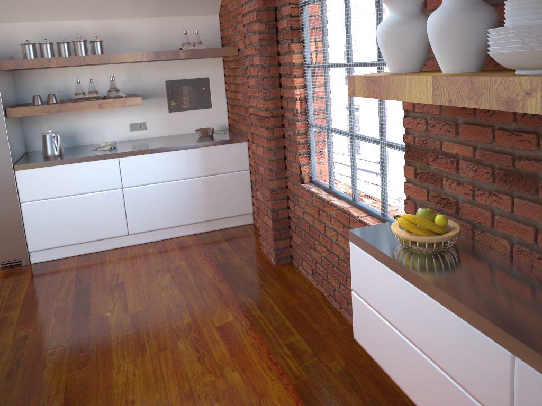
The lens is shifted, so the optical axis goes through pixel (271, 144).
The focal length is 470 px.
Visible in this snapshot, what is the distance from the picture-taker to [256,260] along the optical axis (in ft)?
12.1

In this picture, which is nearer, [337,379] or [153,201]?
[337,379]

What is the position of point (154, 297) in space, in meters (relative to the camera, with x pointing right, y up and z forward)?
(-0.81, -1.06, 3.23)

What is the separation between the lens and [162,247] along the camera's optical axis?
162 inches

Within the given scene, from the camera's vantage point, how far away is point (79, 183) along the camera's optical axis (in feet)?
13.0

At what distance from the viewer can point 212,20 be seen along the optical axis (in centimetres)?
485

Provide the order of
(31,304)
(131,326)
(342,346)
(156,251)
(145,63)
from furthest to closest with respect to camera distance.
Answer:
(145,63), (156,251), (31,304), (131,326), (342,346)

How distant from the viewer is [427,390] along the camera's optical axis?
147cm

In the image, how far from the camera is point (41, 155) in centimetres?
417

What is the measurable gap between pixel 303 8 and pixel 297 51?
279 mm

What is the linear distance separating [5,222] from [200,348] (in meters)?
2.22

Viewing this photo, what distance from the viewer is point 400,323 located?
1.57 meters

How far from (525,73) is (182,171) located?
3.50 metres

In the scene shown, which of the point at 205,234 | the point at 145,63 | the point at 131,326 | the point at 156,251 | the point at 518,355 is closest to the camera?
the point at 518,355

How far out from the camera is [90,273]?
3685 mm

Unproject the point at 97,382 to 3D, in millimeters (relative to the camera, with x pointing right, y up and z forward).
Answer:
(-884, -1216, 2376)

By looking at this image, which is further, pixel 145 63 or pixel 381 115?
pixel 145 63

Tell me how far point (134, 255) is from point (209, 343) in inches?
62.3

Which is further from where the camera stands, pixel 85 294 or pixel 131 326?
pixel 85 294

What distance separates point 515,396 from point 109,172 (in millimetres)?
3549

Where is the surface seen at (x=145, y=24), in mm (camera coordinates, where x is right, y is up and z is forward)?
(-1252, 1195, 4637)

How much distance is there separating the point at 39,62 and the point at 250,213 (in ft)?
7.47

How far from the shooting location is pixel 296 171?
328 centimetres
